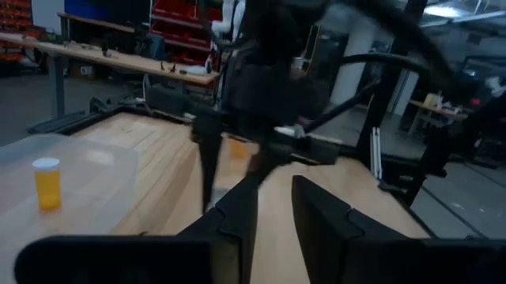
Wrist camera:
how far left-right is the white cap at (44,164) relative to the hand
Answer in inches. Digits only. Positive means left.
10.4
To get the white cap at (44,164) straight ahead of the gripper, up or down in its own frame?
down
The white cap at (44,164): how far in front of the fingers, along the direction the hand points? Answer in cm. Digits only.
18.0
